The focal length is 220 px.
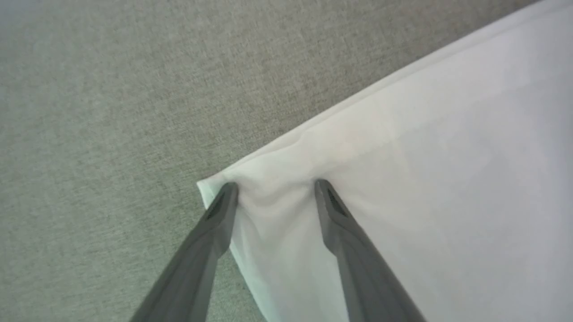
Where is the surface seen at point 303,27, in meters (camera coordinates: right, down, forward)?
(0.009, -0.057, 0.097)

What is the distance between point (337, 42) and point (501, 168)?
0.289 feet

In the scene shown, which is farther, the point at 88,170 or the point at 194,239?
the point at 88,170

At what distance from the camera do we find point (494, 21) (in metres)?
0.090

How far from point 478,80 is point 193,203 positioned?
135mm

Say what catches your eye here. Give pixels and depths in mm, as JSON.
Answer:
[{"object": "white cloth", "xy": [447, 179], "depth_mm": 91}]

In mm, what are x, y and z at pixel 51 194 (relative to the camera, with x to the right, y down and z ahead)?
(-123, 20, 111)

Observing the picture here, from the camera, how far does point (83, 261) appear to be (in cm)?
10.9

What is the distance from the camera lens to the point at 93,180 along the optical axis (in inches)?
4.24

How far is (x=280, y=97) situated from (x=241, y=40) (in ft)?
0.108

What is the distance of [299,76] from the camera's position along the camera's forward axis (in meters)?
0.096

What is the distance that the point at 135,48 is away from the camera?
10.4 centimetres

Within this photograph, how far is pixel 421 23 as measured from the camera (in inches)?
3.62

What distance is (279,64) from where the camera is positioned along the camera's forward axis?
98mm

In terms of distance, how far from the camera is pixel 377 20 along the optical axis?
94 mm

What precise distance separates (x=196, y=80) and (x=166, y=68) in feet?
0.054

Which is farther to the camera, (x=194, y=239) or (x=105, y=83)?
(x=105, y=83)
